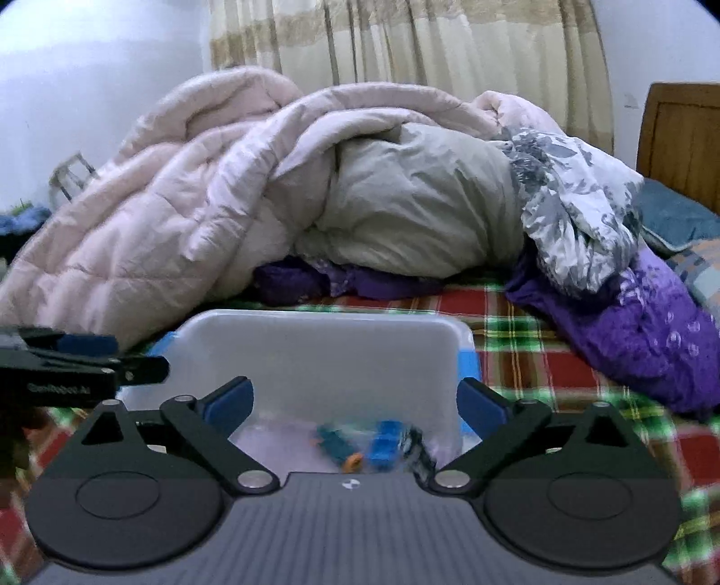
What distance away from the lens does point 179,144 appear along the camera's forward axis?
2.082ft

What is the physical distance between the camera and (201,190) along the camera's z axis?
1.719ft

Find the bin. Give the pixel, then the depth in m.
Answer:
[314, 319], 0.303 m

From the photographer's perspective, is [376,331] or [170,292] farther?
[170,292]

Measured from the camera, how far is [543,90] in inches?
55.65

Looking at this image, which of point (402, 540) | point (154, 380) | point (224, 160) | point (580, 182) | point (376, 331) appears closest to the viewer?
point (402, 540)

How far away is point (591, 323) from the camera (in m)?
0.380

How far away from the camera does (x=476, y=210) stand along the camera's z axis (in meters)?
0.518

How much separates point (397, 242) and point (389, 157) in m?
0.140

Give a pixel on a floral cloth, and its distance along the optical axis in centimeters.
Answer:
(575, 211), 41.8 centimeters

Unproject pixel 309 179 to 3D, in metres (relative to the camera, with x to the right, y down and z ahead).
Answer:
(-0.072, -0.195, 0.519)

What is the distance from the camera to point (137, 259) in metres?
0.462

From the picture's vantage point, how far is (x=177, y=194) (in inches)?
19.44

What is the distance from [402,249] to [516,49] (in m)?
1.762

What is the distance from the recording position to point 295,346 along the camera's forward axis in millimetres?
318

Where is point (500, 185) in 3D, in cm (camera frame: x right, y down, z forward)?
(24.4, -19.0, 49.8)

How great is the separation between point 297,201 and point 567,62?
1898 mm

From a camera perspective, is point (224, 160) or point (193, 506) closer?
point (193, 506)

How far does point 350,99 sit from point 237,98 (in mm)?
290
